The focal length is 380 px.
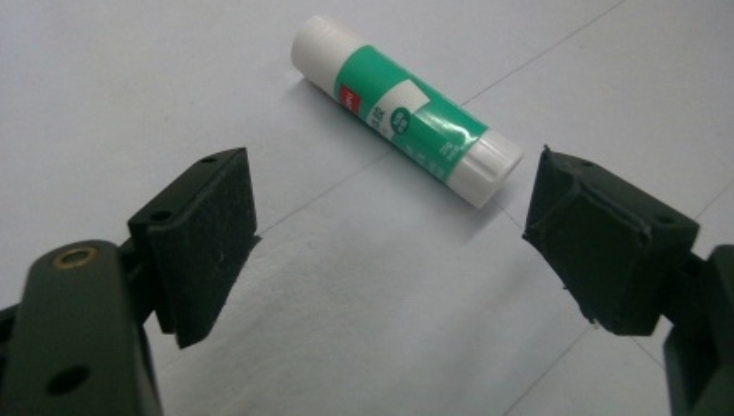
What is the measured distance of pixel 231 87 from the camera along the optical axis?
162mm

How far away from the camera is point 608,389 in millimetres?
114

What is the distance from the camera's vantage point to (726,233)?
138 millimetres

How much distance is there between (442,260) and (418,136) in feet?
0.144

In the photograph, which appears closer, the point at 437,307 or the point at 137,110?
the point at 437,307

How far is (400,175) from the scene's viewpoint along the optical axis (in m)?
0.145

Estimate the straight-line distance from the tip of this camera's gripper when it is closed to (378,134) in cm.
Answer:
5.2

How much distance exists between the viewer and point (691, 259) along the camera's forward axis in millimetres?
69

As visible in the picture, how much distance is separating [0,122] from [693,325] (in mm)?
229

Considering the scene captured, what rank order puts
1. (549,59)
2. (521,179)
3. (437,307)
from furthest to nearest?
(549,59) > (521,179) > (437,307)

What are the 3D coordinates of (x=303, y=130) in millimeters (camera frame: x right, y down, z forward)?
(-26, -32, 153)

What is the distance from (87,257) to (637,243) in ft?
0.329

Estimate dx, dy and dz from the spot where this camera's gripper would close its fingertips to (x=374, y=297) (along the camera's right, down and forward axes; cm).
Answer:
(-0.2, 3.4, 1.7)

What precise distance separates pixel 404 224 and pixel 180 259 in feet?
0.269

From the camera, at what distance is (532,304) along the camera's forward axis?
0.125 metres

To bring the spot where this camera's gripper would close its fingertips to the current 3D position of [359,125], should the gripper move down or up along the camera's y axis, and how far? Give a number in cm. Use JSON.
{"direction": "up", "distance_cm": 2.9}

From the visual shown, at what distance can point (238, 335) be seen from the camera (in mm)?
119

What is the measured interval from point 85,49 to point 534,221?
0.201 meters

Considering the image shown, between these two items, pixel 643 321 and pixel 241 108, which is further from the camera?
pixel 241 108

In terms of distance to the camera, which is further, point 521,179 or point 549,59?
point 549,59

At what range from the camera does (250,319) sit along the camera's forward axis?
121 mm

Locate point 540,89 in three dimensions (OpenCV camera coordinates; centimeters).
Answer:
(7.7, -5.3, 16.6)

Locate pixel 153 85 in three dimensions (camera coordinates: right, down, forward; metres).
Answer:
(-0.093, -0.053, 0.162)

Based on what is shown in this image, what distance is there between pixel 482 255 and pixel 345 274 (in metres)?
0.048

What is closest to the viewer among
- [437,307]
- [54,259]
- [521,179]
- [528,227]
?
[54,259]

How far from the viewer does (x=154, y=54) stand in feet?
0.556

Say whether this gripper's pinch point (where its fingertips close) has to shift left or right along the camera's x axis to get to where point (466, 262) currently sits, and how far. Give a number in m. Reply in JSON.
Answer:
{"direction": "right", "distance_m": 0.030}
